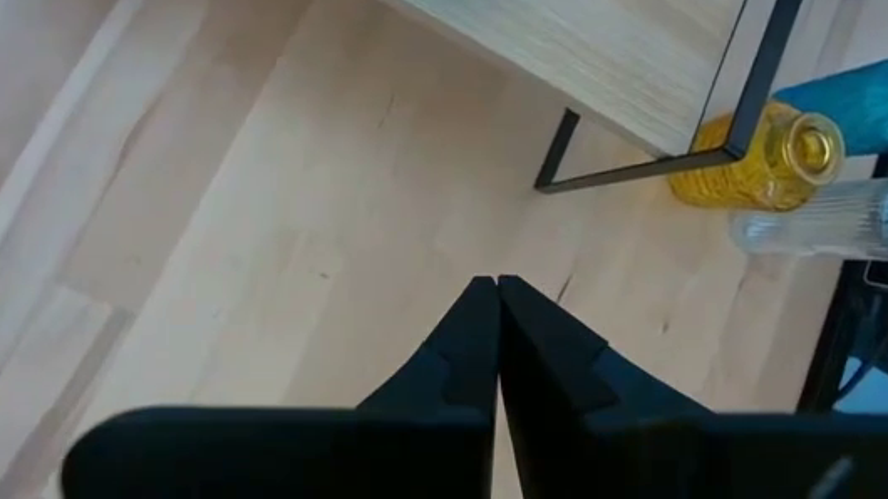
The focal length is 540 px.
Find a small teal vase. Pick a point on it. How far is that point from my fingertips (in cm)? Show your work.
Where the fingertips would meet: pixel (492, 298), depth ≈ 11.0 cm
Small teal vase: pixel (885, 102), depth ≈ 35.5 cm
Ahead = object depth - fingertip depth = 35.5 - 11.0 = 24.5 cm
Right of the fingertips ≈ 28.4 cm
Down from the fingertips ≈ -8.6 cm
Straight-line distance = √(ahead² + right² + down²) = √(24.5² + 28.4² + (-8.6)²) = 38.5 cm
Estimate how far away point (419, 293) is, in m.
0.35
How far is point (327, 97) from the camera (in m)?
0.34
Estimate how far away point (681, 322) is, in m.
0.41
